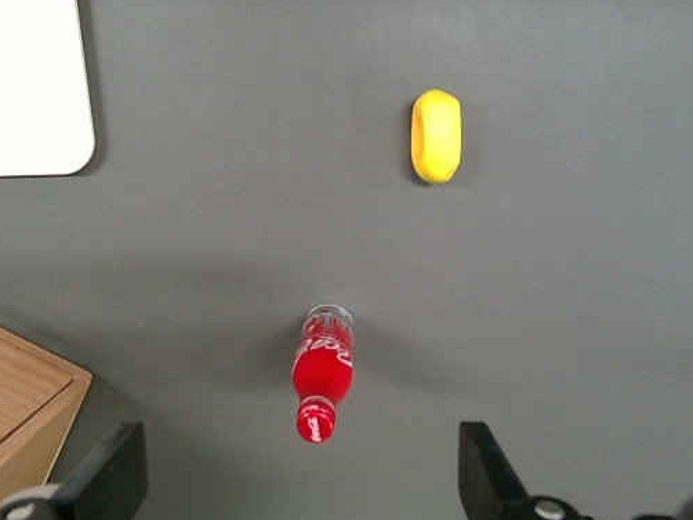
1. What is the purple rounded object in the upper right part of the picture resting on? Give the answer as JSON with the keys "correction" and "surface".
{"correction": "the rounded object is yellow, not purple", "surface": "a plain grey surface"}
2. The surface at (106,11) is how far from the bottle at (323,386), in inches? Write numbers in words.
Sixteen inches.
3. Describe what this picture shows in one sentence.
A small red bottle with white lettering and a yellow rounded object sit on a grey surface, with part of a white panel, a wooden object and black gripper parts at the edges.
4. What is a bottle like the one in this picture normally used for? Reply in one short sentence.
It is normally used to hold a drink.
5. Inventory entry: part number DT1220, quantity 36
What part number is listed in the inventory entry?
DT1220
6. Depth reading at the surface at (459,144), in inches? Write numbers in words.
Nineteen inches.
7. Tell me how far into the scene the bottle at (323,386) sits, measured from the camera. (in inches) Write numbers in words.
Sixteen inches.
